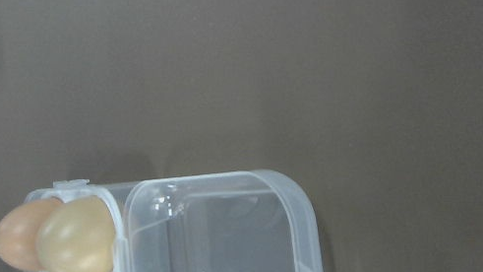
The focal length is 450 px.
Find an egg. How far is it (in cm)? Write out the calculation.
Position in the image: (17, 229)
Edges: (13, 266), (33, 201)
Span in the image = √((33 - 13)² + (266 - 201)²) = 68 px
Physical span ≈ 3.6 cm
Depth = focal length · physical span / span in the image = 450 · 3.6 / 68 = 23.8 cm
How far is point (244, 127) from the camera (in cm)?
22.3
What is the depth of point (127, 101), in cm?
28.2
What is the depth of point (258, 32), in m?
0.218
